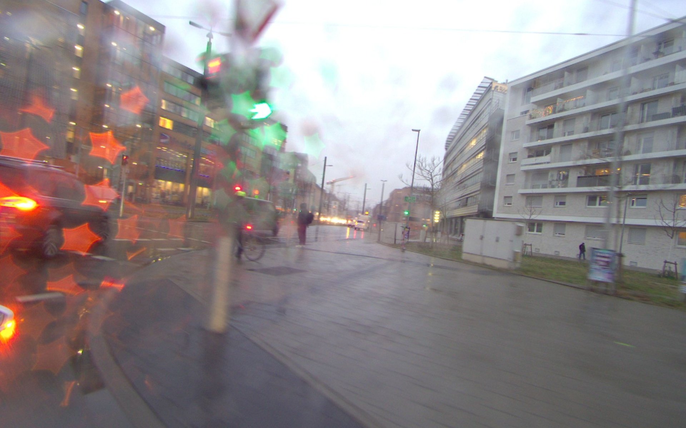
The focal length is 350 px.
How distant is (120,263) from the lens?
755 centimetres

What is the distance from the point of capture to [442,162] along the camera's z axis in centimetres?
2146

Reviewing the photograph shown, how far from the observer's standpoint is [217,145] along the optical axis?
77.5 meters

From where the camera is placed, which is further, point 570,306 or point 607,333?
point 570,306

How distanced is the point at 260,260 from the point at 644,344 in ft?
27.2

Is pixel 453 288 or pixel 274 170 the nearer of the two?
pixel 453 288

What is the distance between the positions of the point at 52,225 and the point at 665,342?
35.3 ft

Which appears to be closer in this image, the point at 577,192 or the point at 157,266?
the point at 157,266

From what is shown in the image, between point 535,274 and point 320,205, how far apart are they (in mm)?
40809

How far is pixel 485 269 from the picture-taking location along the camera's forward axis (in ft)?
43.2

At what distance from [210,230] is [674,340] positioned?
17123 millimetres

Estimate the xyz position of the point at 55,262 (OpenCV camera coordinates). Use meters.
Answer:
(-5.63, 0.73, 6.87)

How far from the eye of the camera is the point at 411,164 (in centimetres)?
2255

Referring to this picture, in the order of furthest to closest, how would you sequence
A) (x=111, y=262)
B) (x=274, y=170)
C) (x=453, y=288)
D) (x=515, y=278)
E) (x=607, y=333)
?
(x=274, y=170)
(x=515, y=278)
(x=453, y=288)
(x=111, y=262)
(x=607, y=333)

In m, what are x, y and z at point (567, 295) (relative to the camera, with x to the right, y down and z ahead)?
(5.69, 1.77, 9.02)

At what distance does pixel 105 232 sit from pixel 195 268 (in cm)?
368

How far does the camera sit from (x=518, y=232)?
44.2ft

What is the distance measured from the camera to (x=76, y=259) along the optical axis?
7240 mm

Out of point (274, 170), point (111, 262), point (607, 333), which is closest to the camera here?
point (607, 333)

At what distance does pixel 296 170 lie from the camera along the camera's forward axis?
48.2 ft

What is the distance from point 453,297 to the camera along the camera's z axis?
23.6 ft

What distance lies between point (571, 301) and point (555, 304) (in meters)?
0.79

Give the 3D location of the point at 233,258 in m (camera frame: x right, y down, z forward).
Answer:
(-1.28, 0.39, 4.05)
